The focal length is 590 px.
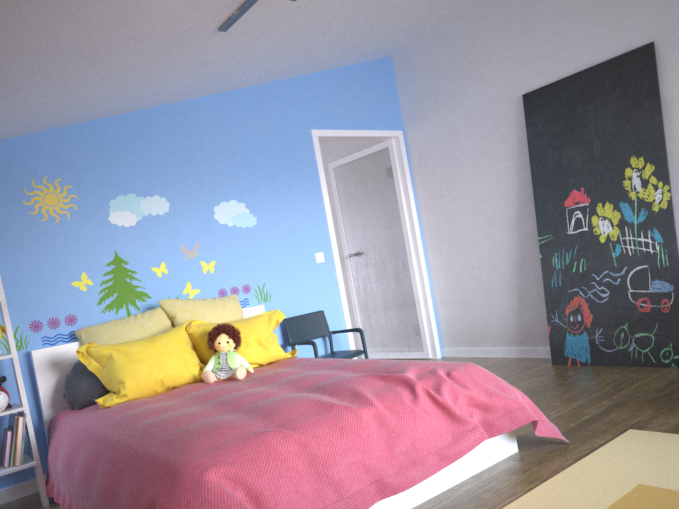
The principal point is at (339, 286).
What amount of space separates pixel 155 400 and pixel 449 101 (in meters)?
3.47

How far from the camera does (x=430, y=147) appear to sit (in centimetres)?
521

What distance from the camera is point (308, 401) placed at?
2.31 m

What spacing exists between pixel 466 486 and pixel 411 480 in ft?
1.18

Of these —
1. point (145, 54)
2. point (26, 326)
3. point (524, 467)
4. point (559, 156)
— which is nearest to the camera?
point (524, 467)

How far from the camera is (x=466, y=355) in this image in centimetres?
525

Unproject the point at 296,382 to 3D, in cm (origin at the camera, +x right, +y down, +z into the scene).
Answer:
(-20, 45, 275)

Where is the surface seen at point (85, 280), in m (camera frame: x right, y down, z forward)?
(-1.57, -0.04, 3.65)

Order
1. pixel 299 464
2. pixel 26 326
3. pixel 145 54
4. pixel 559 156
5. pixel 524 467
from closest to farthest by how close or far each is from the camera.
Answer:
pixel 299 464, pixel 524 467, pixel 145 54, pixel 26 326, pixel 559 156

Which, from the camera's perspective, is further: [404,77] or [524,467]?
[404,77]

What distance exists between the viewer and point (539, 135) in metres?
4.29

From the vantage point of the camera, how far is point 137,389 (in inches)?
122

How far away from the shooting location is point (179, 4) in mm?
2454

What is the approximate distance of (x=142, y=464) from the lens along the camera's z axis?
2071mm

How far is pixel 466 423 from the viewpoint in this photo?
2349mm

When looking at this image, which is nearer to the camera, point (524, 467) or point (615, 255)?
point (524, 467)

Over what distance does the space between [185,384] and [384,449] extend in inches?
60.1

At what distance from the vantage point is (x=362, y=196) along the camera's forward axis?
19.1 feet

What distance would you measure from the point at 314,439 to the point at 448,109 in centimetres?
372

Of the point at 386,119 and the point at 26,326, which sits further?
the point at 386,119

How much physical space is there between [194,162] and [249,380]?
182cm

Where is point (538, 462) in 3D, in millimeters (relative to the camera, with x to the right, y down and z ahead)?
(843, 748, 2491)

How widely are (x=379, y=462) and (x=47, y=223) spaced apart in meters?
2.59
